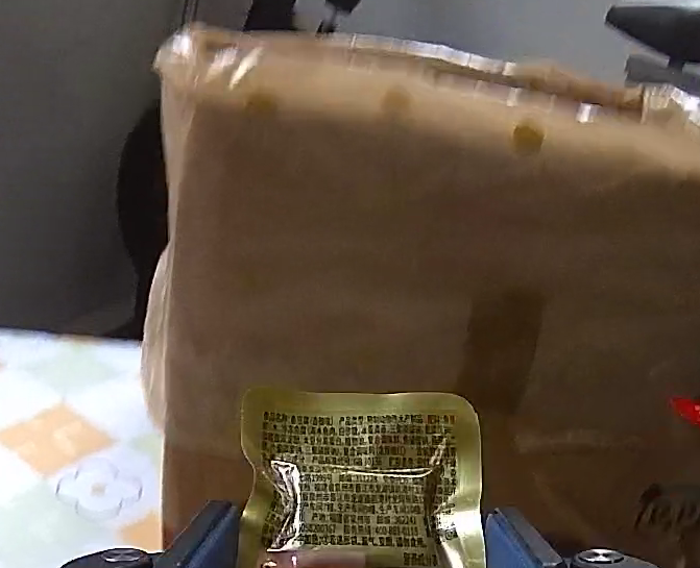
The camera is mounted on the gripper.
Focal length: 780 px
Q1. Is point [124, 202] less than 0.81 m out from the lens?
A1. no

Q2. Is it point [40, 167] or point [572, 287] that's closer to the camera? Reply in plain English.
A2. Pretty sure it's point [572, 287].

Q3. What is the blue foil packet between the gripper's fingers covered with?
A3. The foil packet is gold rather than blue, and it's covered with small dark printed text.

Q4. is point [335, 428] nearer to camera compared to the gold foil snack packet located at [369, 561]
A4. no

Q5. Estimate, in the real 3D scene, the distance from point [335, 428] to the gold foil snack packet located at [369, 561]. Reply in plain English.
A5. Somewhere around 0.031 m.

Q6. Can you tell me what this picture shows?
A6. A gripper holds a small shiny packet with dense printing in front of a large brown bag with clear, crinkly plastic at its edges, beside a surface patterned with pastel diamonds and a flower.

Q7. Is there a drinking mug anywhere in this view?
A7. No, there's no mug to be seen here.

